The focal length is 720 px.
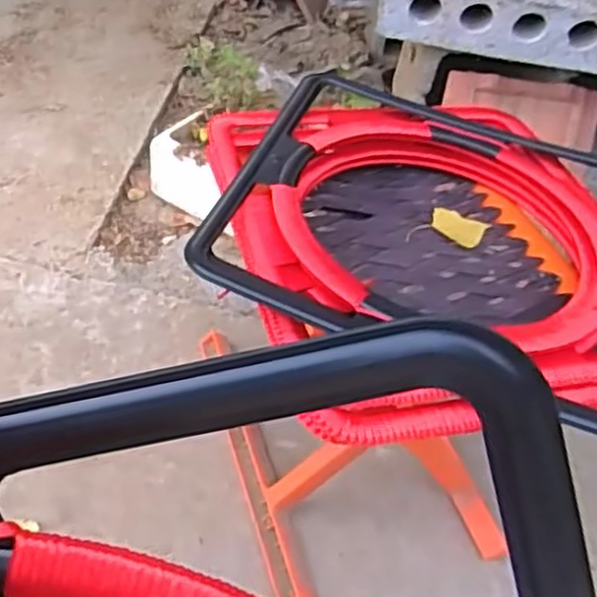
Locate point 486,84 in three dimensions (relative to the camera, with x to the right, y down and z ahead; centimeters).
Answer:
(24.5, -28.5, 95.8)

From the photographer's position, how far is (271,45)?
156.3 cm

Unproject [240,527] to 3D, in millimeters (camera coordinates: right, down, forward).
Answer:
(-65, 230, 784)

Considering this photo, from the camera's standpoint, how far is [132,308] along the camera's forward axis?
95.3 cm

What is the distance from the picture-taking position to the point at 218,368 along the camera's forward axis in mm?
159

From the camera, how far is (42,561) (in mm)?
172

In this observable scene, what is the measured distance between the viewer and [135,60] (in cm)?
139.4

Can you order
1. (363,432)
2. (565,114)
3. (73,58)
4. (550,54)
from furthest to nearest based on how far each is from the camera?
(73,58), (565,114), (550,54), (363,432)

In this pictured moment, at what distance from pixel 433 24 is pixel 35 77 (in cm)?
81.0

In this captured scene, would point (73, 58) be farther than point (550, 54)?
Yes

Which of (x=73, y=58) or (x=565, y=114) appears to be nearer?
(x=565, y=114)

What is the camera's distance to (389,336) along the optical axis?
16.0 centimetres

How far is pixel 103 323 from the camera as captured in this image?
3.054 feet

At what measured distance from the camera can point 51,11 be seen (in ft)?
4.84

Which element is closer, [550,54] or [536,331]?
[536,331]

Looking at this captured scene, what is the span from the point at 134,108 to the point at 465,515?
0.87 meters

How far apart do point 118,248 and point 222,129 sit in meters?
0.46

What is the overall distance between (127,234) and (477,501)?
1.965 ft

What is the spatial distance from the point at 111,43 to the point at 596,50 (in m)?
0.96

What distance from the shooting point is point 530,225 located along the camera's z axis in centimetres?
67.7

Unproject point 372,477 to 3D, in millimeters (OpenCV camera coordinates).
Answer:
(76, 191, 852)

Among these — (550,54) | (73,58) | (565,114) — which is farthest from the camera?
(73,58)

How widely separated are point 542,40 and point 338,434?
2.058ft
